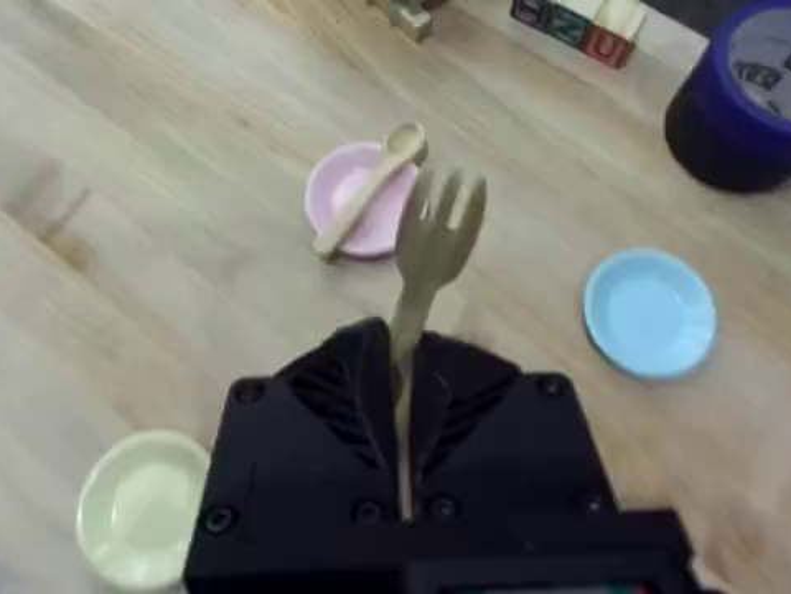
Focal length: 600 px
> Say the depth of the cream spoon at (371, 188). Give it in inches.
Looks like 15.3 in.
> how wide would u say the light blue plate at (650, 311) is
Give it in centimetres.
Something like 8.1 cm.
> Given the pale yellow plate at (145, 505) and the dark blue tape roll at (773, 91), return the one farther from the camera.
The dark blue tape roll is further.
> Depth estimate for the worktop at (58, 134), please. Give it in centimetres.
Its depth is about 41.2 cm.
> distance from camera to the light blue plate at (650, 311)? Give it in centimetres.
That's 37.3 cm.
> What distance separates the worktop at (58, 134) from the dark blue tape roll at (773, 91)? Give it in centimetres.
Estimated: 48.5 cm.
